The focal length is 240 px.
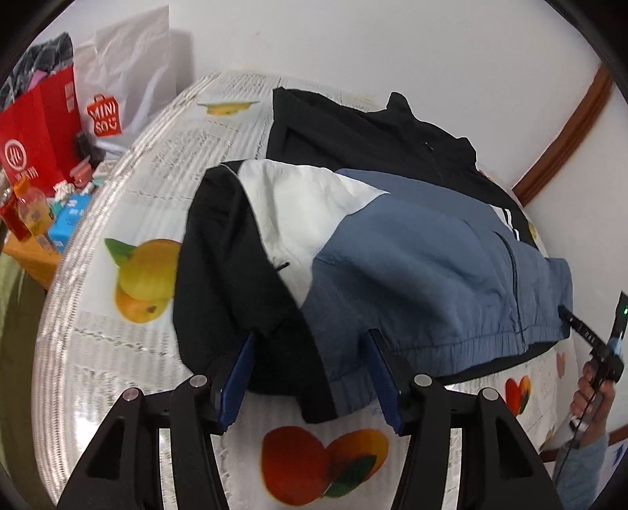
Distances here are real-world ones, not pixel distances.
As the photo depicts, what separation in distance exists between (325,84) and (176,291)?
49.4 centimetres

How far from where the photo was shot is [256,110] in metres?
0.260

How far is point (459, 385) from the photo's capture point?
157 millimetres

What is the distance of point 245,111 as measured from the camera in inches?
10.03

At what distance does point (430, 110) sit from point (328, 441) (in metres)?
0.633

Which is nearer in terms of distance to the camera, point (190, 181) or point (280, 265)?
point (280, 265)

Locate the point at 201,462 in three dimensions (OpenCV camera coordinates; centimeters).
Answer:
(-2.7, 4.7, 4.1)

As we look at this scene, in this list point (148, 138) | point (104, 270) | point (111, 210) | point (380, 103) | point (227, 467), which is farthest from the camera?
point (380, 103)

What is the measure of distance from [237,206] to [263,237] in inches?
1.01

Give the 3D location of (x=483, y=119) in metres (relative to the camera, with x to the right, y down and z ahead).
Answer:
(0.450, -0.394, 0.408)

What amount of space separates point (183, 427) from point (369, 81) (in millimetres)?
580

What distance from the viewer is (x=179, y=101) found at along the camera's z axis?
9.59 inches

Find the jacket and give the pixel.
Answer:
(412, 251)

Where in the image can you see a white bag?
[130,79]

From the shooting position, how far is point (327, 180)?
160mm

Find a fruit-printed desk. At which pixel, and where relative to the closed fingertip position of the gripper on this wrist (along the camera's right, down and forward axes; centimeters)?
[130,165], offset (-17.7, -13.9, 4.1)

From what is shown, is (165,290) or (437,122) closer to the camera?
(165,290)

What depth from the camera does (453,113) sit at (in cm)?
41.7

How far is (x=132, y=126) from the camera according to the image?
308mm

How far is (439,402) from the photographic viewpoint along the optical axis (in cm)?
6.1
